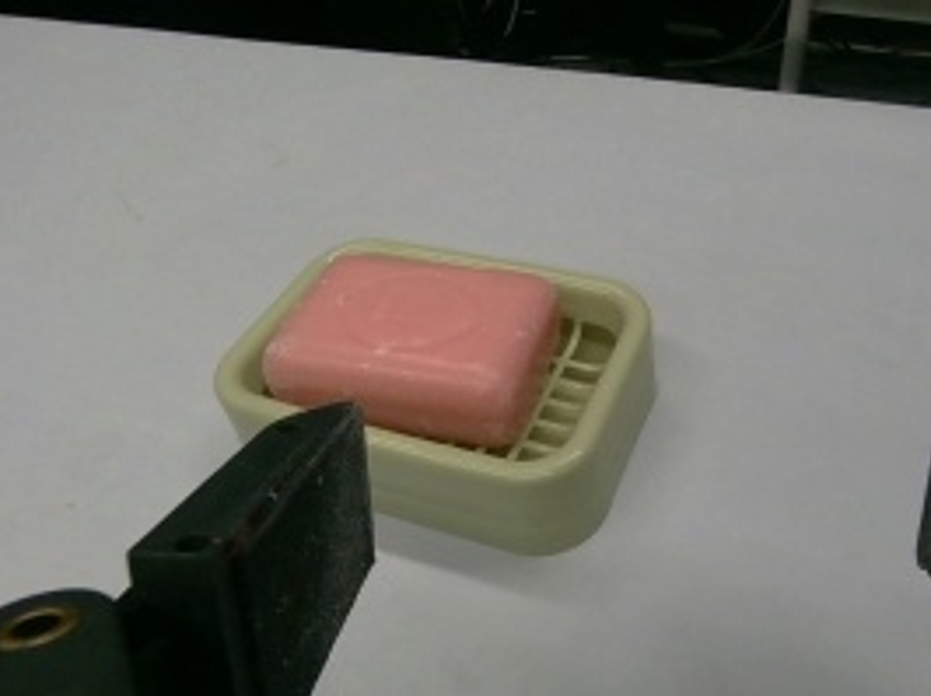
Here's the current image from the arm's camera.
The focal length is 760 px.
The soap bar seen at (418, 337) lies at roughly 213 millimeters from the camera.
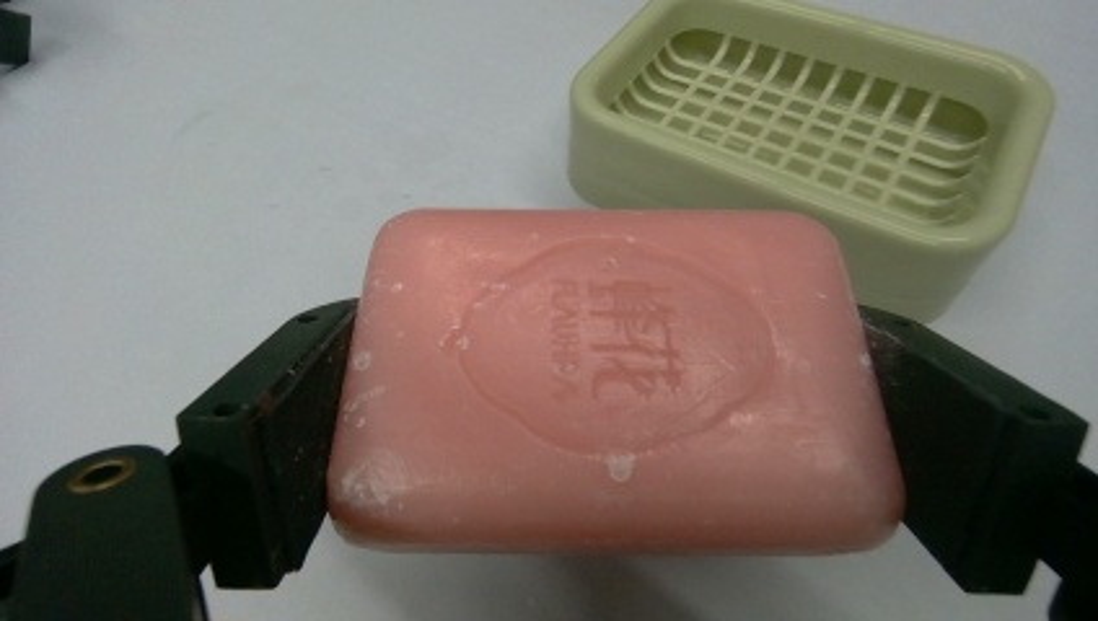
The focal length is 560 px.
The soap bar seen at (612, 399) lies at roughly 73 millimeters from the camera.
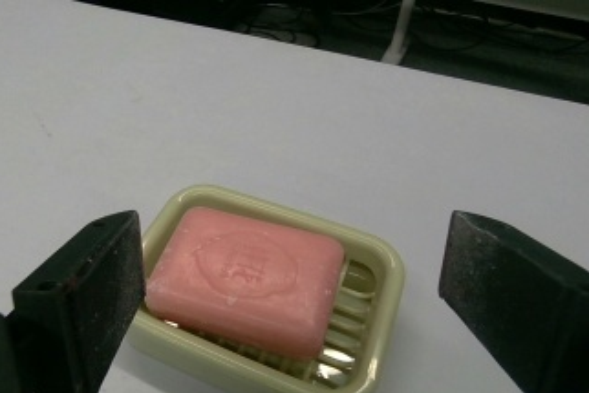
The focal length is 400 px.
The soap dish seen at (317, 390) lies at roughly 149 millimeters from the camera.
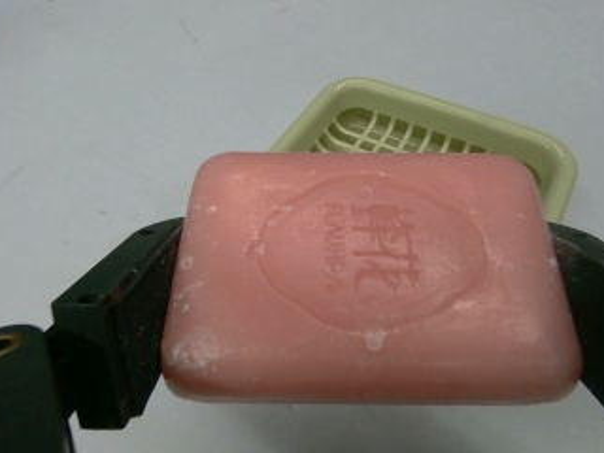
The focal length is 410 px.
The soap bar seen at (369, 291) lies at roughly 73 millimeters from the camera.
